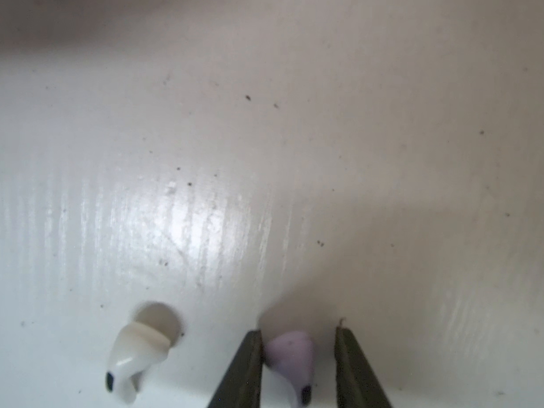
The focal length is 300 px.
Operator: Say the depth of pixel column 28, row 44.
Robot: 8.6 centimetres
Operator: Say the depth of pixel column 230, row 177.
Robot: 9.2 centimetres
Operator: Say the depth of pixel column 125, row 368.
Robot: 9.8 centimetres
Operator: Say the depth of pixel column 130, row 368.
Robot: 9.9 centimetres
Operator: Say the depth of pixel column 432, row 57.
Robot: 7.8 centimetres
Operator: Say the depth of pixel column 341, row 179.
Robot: 8.9 centimetres
